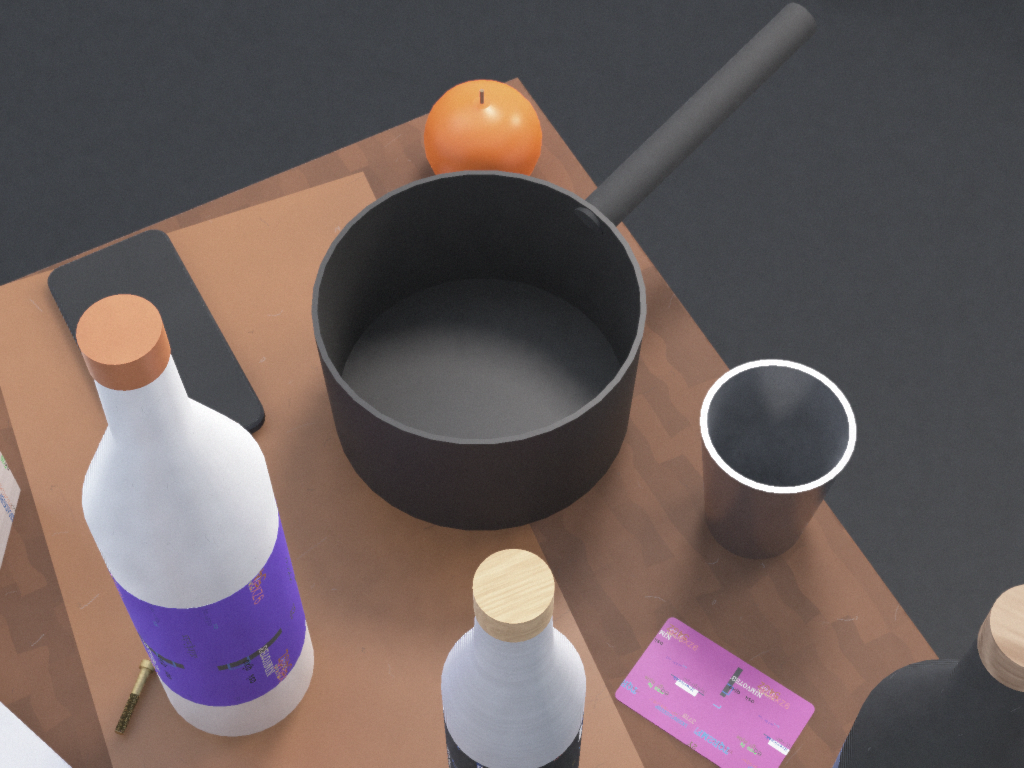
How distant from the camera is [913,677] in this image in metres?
0.611

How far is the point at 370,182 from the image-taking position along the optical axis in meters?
1.006

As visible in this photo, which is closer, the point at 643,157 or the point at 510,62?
the point at 643,157

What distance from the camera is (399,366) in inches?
36.60

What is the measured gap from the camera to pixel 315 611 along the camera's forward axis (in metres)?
0.854

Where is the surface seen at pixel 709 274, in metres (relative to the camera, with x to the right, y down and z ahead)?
(0.249, -0.138, 2.093)

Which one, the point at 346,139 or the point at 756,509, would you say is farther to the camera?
the point at 346,139

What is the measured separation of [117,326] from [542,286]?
1.326ft

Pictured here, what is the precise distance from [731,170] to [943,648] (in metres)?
0.700

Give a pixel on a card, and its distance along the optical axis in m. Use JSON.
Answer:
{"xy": [713, 700], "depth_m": 0.828}

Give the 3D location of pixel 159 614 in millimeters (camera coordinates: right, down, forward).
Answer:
(-149, 97, 700)

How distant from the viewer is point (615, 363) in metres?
0.931

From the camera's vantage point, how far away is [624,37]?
7.583 feet

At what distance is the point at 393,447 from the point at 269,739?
0.156 metres

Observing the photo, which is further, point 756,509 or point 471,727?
point 756,509

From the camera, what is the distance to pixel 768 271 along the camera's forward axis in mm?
2096

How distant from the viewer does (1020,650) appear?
0.520 meters

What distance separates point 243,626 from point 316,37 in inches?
66.98

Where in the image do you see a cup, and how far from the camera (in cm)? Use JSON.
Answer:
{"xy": [770, 447], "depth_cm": 87.4}
